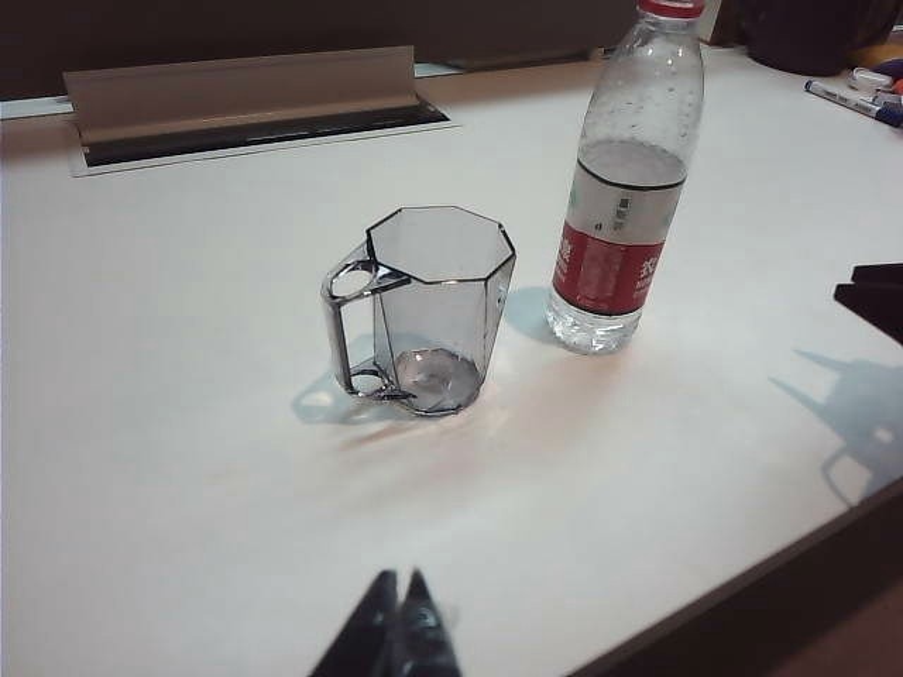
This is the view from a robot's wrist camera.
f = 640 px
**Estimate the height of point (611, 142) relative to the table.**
0.148 metres

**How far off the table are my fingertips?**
0.195 metres

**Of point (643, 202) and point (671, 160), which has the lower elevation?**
point (643, 202)

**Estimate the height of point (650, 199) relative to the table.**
0.116 metres

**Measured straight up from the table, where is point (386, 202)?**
0.000 metres

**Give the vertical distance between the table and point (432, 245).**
0.092 metres

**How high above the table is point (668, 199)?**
0.115 metres

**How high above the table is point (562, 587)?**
0.000 metres

